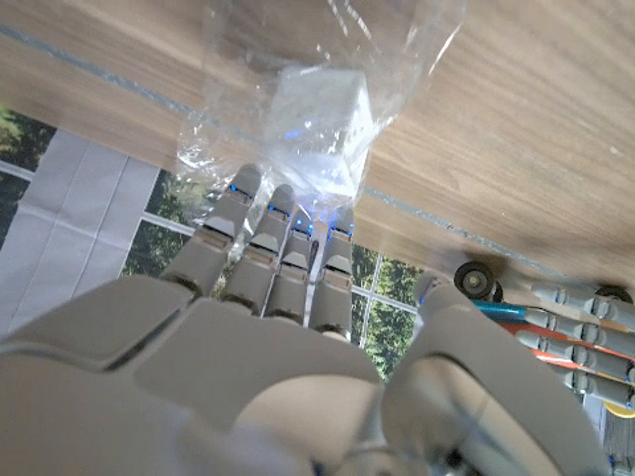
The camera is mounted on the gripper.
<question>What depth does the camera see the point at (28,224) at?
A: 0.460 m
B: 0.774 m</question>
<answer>A</answer>
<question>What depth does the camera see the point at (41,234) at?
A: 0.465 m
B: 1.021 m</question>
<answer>A</answer>
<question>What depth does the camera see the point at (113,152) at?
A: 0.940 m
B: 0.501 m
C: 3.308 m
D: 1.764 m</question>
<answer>B</answer>
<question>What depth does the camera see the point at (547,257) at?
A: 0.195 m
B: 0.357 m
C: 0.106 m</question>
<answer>B</answer>
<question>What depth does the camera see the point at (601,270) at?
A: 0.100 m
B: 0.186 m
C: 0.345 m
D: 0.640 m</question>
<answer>C</answer>
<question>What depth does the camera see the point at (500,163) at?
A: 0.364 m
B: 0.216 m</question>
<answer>B</answer>
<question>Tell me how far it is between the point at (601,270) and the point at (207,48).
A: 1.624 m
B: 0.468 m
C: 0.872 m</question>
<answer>B</answer>
